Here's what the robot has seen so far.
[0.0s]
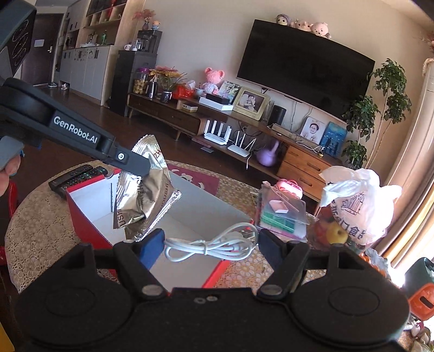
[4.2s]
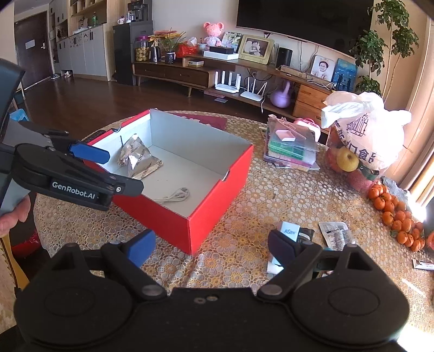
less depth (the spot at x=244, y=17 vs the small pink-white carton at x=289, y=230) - the small pink-white carton at x=289, y=230
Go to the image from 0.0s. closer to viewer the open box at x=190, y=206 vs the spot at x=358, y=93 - the open box at x=190, y=206
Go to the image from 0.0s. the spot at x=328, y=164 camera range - 139.3 cm
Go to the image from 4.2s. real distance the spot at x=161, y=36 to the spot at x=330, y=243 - 252.3 cm
